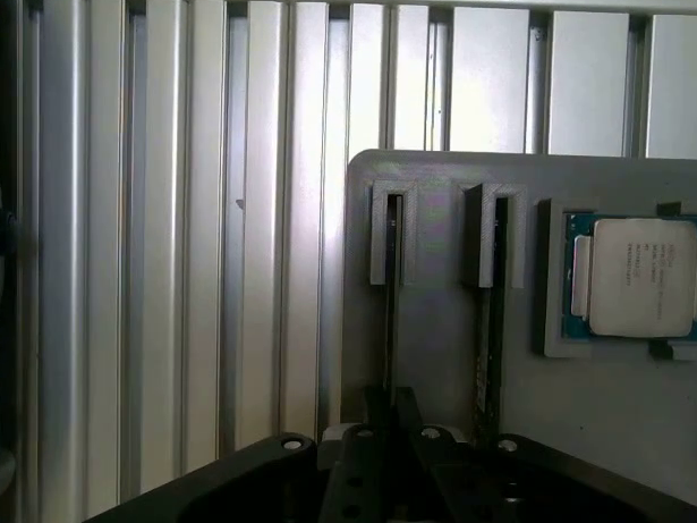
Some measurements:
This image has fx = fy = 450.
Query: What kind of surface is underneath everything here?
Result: It's a silvery metal surface with long parallel grooves.
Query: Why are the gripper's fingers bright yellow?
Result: They aren't yellow; they're black.
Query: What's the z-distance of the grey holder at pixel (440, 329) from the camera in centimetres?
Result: 17.0
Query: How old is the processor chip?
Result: The photo doesn't show how old the chip is.
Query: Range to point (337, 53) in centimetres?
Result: 17.9
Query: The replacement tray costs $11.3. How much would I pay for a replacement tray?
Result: $11.3
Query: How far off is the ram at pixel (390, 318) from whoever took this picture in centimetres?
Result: 16.7
